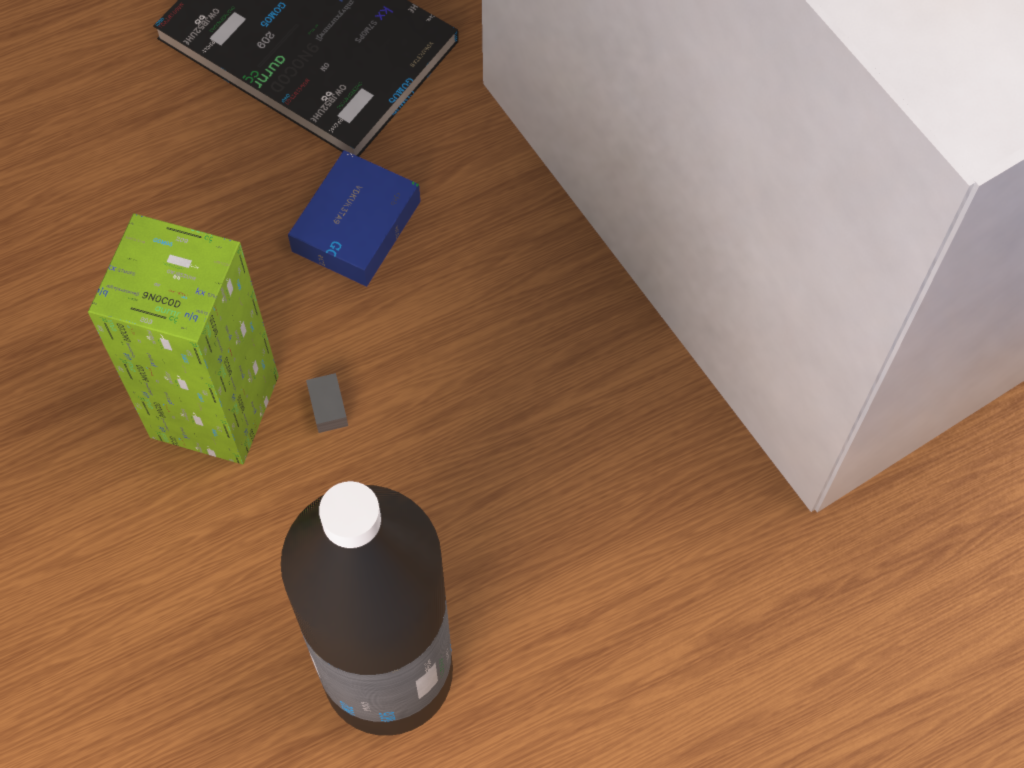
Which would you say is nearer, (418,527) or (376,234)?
(418,527)

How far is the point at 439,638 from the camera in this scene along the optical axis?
3.218ft

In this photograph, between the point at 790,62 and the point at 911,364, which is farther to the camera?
the point at 911,364

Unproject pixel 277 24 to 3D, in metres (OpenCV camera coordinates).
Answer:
(-0.187, -0.286, 1.318)

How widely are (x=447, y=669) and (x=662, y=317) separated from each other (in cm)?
32.4

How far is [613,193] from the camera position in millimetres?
1186

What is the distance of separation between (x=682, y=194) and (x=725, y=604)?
0.931ft

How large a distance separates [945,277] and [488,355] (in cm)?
43.0

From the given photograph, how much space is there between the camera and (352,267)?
1.221 metres

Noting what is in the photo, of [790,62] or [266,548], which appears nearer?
[790,62]

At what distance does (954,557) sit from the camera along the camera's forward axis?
1.152m

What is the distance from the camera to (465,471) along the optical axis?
3.863 ft

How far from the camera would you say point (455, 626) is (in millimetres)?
1130

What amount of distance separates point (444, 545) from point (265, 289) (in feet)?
0.800

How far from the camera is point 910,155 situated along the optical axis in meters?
0.803

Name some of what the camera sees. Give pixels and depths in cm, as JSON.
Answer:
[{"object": "block", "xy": [327, 403], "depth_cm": 118.1}]

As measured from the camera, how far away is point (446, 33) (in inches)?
51.80

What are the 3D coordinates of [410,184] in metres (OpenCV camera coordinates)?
(-0.076, -0.150, 1.245)
